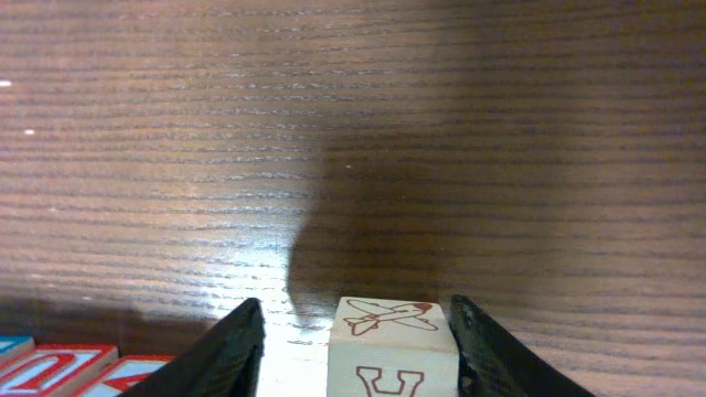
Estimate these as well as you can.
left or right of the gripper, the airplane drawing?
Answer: right
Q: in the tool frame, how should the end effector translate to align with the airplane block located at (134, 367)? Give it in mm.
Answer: left by 67, then down by 23
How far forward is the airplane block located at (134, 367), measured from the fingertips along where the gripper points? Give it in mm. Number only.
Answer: 6
